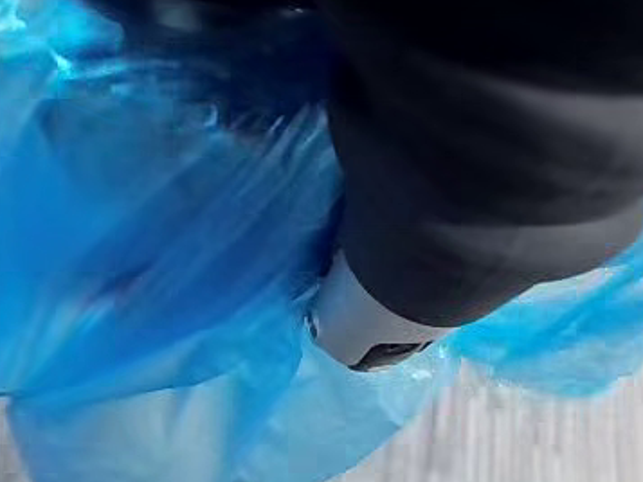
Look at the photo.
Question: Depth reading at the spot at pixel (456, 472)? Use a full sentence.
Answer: The camera is separated from the spot at pixel (456, 472) by 99.5cm.

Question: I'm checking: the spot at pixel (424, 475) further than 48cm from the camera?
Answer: yes

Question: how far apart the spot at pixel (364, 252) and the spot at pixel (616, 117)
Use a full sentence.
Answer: Taking depth into account, the spot at pixel (364, 252) and the spot at pixel (616, 117) are 4.5cm apart.

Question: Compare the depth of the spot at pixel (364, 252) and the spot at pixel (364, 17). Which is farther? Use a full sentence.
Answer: From the camera's viewpoint, the farther of the spot at pixel (364, 252) and the spot at pixel (364, 17) is the spot at pixel (364, 252).

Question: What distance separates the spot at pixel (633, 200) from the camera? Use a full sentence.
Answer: The depth of the spot at pixel (633, 200) is 6.7cm.

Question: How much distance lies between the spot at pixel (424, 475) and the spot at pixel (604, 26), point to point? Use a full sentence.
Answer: The spot at pixel (424, 475) and the spot at pixel (604, 26) sit about 99.9cm from each other.

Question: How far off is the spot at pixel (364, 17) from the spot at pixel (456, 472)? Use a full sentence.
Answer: The estimated distance from the spot at pixel (364, 17) to the spot at pixel (456, 472) is 107.0cm.

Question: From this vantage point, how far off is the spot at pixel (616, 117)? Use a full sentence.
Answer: By my estimate, the spot at pixel (616, 117) is 5.6cm from the camera.

